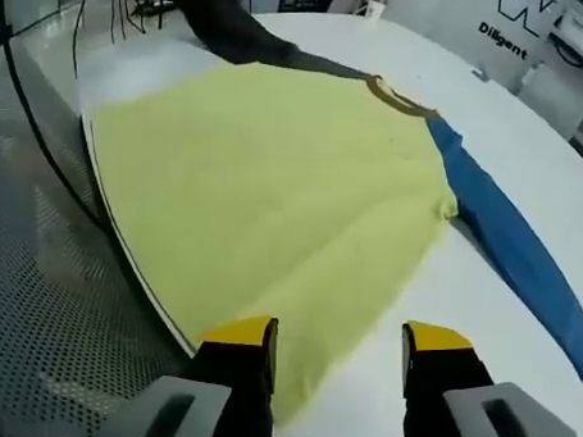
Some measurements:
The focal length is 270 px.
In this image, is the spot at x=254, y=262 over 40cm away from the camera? No.
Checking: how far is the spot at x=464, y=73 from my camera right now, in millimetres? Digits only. 561
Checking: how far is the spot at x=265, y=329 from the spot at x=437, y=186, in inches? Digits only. 9.6
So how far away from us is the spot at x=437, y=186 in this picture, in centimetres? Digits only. 25.7
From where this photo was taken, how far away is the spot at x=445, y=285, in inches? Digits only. 7.8
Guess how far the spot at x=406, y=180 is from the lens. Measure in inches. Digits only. 9.8
